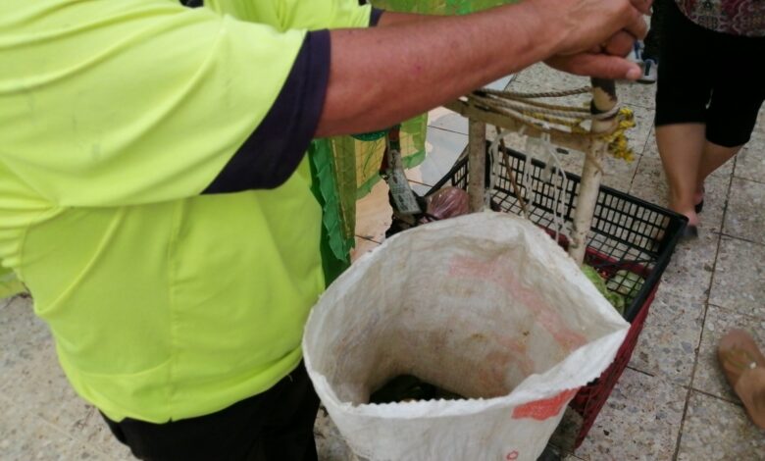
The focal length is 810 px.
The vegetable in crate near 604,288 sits 1.77m from the camera.
